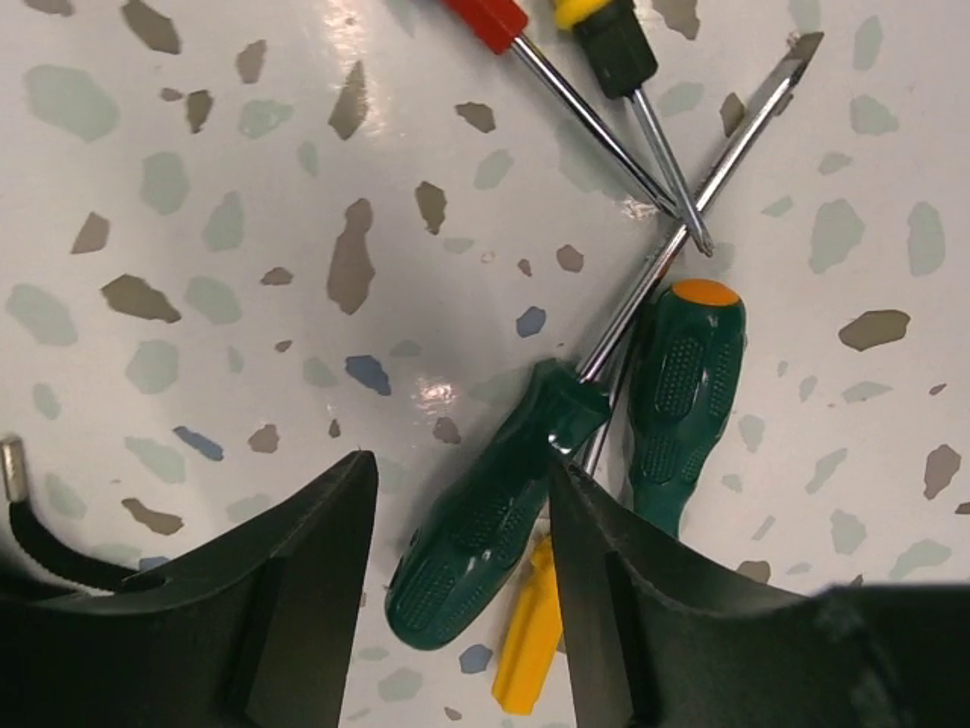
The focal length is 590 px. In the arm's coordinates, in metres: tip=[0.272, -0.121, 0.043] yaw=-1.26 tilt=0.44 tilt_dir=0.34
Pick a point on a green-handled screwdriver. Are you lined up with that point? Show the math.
Green-handled screwdriver: pixel (466, 549)
Where the gripper would land: (467, 406)
Error right in the picture ≈ 0.001 m
Error up in the picture ≈ -0.031 m
Picture right, in the arm's axes = (cos(yaw), sin(yaw)) = (cos(-1.26), sin(-1.26)) = (0.306, -0.952)
Picture up, in the arm's axes = (-sin(yaw), cos(yaw)) = (0.952, 0.306)
Move = error right × picture right + error up × picture up = 0.001 × (0.306, -0.952) + (-0.031) × (0.952, 0.306) = (-0.029, -0.010) m
Goal = tip + move = (0.272, -0.121) + (-0.029, -0.010) = (0.243, -0.131) m
Distance to move = √((-0.029)² + (-0.010)²) = 0.031 m
Lined up (within 0.02 m)? 0.031 ≥ 0.02, so no
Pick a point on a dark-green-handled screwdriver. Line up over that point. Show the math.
Dark-green-handled screwdriver: pixel (685, 370)
Where the gripper would land: (467, 406)
Error right in the picture ≈ 0.057 m
Error up in the picture ≈ 0.021 m
Picture right, in the arm's axes = (cos(yaw), sin(yaw)) = (cos(-1.26), sin(-1.26)) = (0.306, -0.952)
Picture up, in the arm's axes = (-sin(yaw), cos(yaw)) = (0.952, 0.306)
Move = error right × picture right + error up × picture up = 0.057 × (0.306, -0.952) + 0.021 × (0.952, 0.306) = (0.037, -0.048) m
Goal = tip + move = (0.272, -0.121) + (0.037, -0.048) = (0.309, -0.169) m
Distance to move = √(0.037² + (-0.048)²) = 0.061 m
Lined up before the move (within 0.02 m)? 0.061 ≥ 0.02, so no
